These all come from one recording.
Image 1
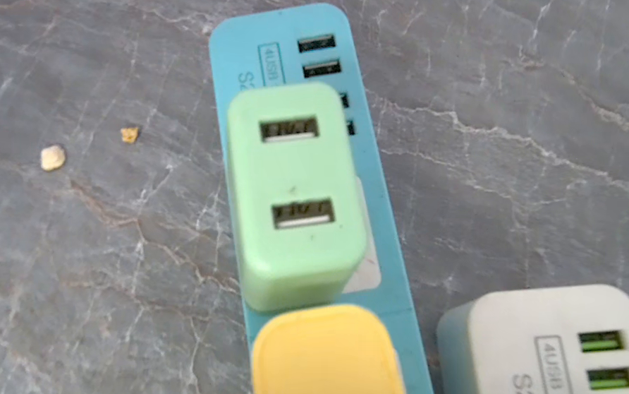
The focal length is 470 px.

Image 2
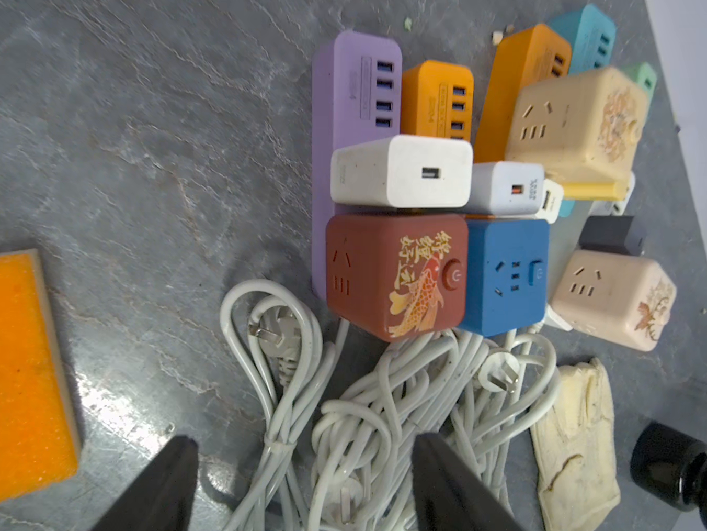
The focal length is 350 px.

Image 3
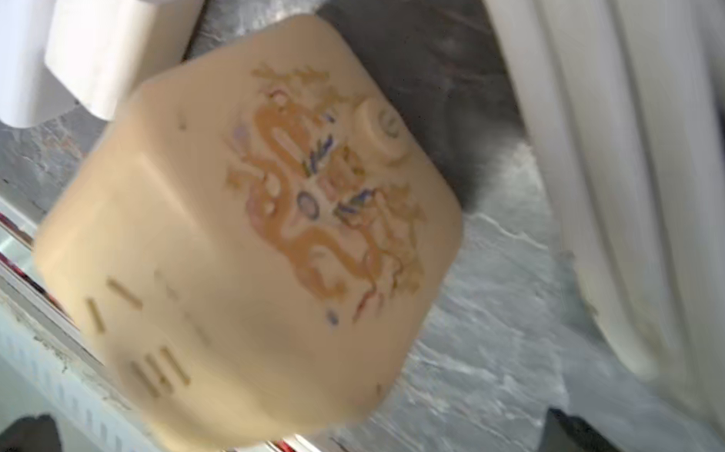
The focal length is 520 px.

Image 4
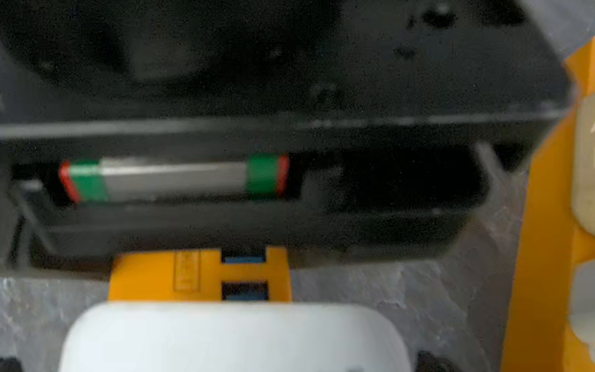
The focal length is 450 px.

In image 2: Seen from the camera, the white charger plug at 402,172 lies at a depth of 16.9 cm.
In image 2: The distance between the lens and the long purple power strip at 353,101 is 21.4 cm.
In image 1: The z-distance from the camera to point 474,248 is 17.2 cm.
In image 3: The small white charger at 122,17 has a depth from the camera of 9.7 cm.
